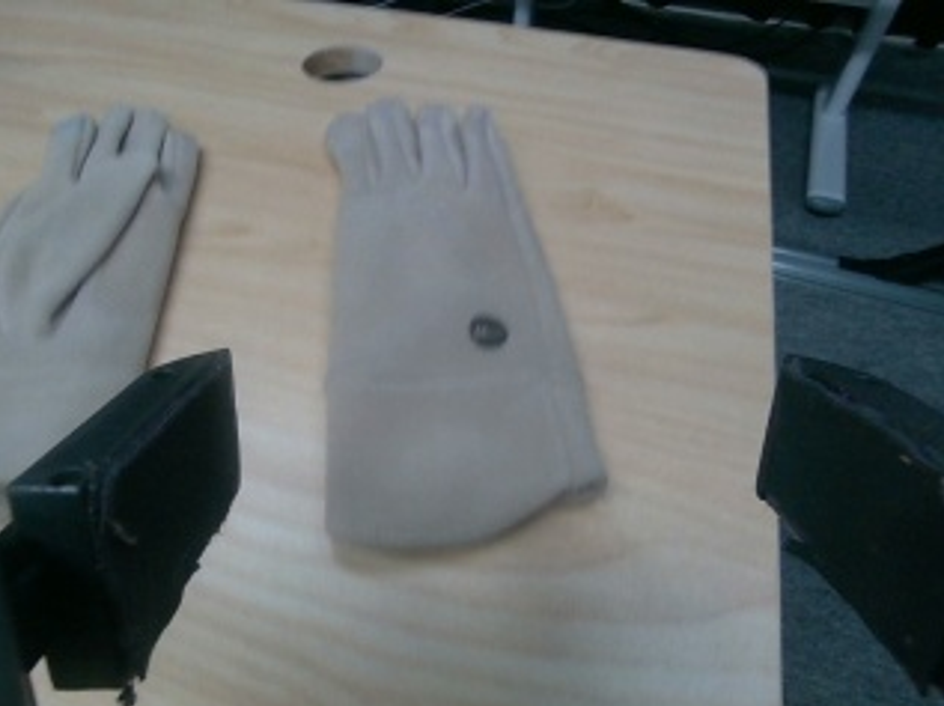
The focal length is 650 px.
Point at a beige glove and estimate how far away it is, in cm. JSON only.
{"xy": [463, 445], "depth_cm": 20.5}
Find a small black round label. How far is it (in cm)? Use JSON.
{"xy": [489, 335], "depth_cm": 23.3}
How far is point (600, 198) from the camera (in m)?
0.31
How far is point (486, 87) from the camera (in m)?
0.38
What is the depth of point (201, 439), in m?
0.08
